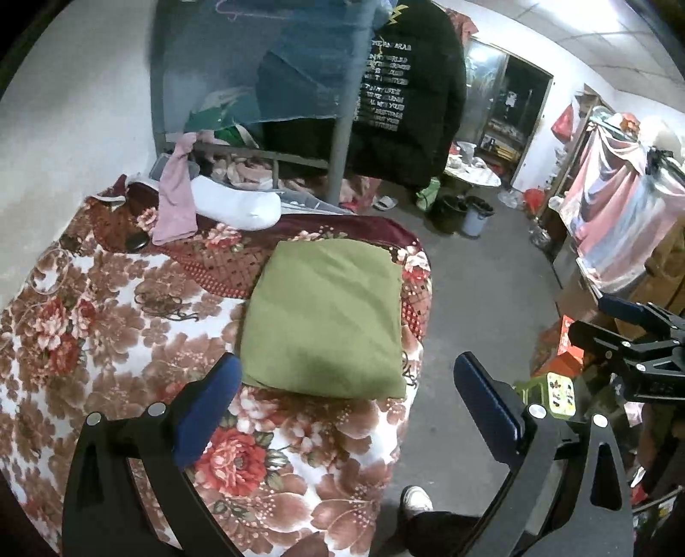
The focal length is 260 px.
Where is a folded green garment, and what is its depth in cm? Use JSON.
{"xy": [326, 317], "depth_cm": 54.1}
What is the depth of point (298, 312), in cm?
54.0
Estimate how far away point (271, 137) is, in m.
0.822
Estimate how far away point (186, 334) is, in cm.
55.2
